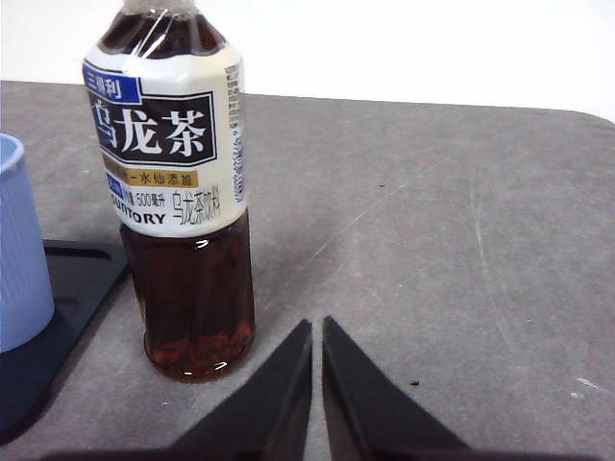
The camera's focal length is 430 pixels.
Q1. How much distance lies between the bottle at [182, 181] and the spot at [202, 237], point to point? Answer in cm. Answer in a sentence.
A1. Taking depth into account, the bottle at [182, 181] and the spot at [202, 237] are 2.9 cm apart.

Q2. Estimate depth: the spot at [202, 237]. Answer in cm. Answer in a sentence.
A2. The camera sees the spot at [202, 237] at a depth of 19.3 cm.

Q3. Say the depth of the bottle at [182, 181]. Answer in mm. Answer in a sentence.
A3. Seen from the camera, the bottle at [182, 181] lies at a depth of 175 mm.

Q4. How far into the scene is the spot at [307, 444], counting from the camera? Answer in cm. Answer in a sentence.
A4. The range from the camera to the spot at [307, 444] is 21.7 cm.

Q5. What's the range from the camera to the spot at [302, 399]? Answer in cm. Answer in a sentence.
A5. The camera sees the spot at [302, 399] at a depth of 9.7 cm.

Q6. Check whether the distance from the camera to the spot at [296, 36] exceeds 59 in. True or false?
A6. False

